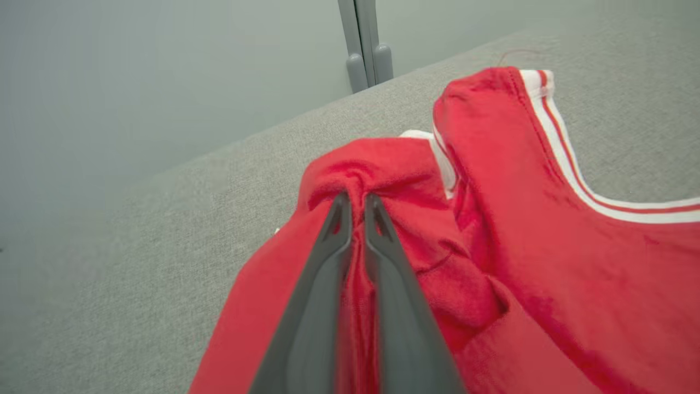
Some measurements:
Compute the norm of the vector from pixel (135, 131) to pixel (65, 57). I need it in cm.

Pixel (65, 57) lies at a distance from pixel (135, 131) of about 16 cm.

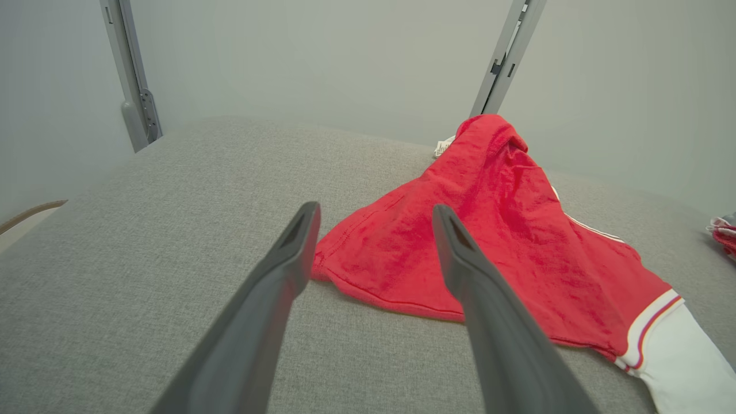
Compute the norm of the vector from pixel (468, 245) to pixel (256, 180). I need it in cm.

Pixel (256, 180) lies at a distance from pixel (468, 245) of about 30 cm.

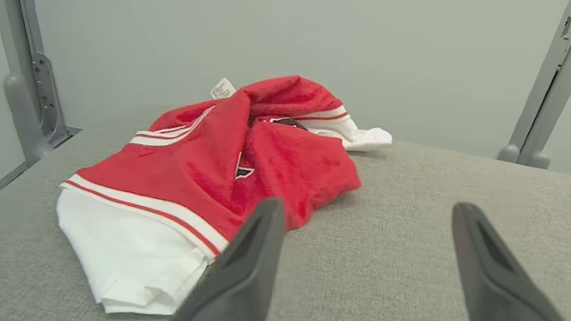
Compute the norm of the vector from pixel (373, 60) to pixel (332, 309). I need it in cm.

Pixel (332, 309) lies at a distance from pixel (373, 60) of about 61 cm.

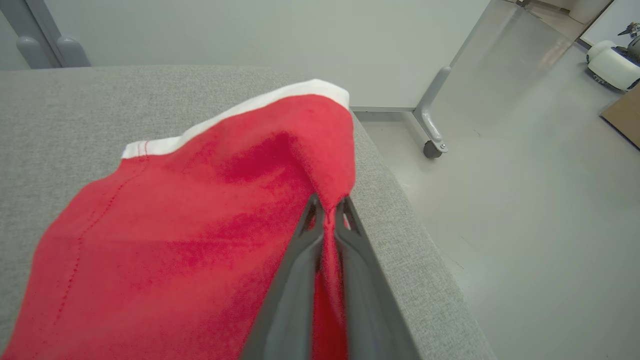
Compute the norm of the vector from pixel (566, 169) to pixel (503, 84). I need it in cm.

Pixel (503, 84) lies at a distance from pixel (566, 169) of about 71 cm.

